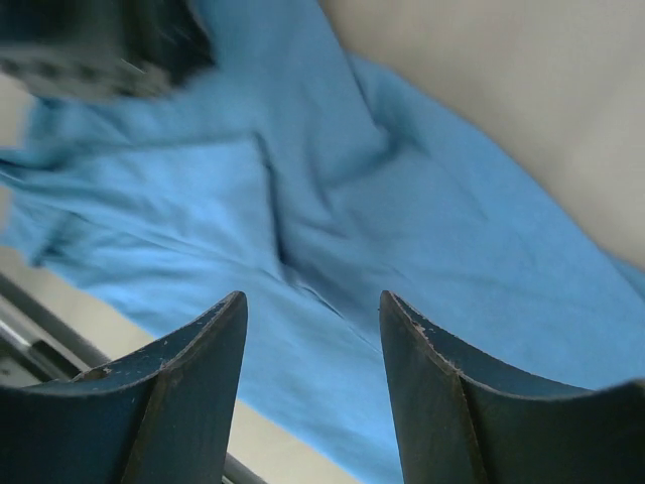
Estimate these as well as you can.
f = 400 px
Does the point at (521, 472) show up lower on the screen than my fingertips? Yes.
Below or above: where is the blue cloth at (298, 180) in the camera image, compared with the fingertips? In the camera image, the blue cloth at (298, 180) is above the fingertips.
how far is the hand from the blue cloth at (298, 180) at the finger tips Looks like 0.094 metres.
